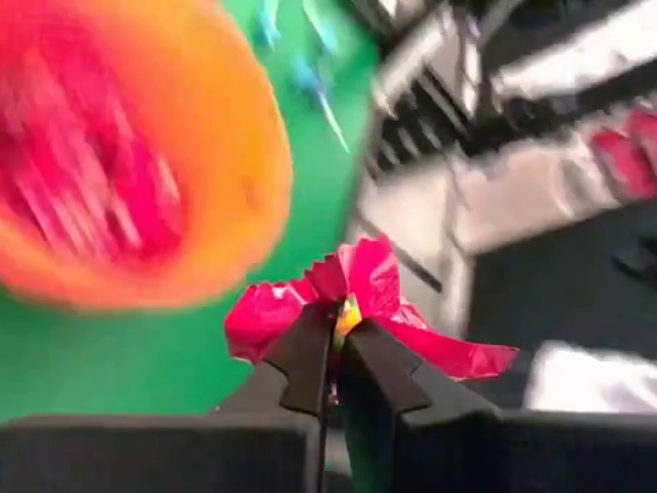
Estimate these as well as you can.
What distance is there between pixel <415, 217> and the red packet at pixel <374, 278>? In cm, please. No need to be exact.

Approx. 223 centimeters.

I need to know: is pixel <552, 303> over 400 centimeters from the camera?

No.

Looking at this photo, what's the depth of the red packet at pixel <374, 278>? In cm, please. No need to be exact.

Approx. 11 centimeters.

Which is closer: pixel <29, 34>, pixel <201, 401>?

Pixel <29, 34>.

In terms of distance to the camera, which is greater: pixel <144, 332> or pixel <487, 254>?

Pixel <487, 254>.

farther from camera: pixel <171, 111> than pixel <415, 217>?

No.

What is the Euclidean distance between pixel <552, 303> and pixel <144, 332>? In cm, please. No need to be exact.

Approx. 214 centimeters.

